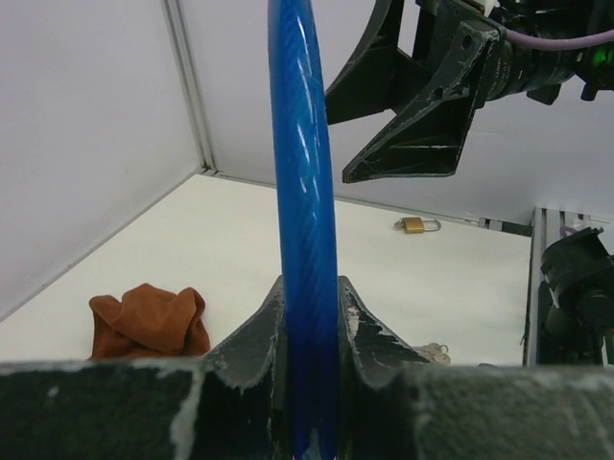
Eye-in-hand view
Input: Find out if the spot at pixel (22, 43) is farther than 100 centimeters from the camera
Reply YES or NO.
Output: NO.
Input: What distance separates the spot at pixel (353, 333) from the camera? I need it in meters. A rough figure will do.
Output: 0.09 meters.
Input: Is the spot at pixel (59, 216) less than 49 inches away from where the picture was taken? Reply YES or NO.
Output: YES.
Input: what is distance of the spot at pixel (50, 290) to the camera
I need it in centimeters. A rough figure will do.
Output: 67 centimeters.
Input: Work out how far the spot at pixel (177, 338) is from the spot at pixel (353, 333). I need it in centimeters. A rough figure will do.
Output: 46 centimeters.
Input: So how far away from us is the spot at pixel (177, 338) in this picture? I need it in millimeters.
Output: 502 millimeters.
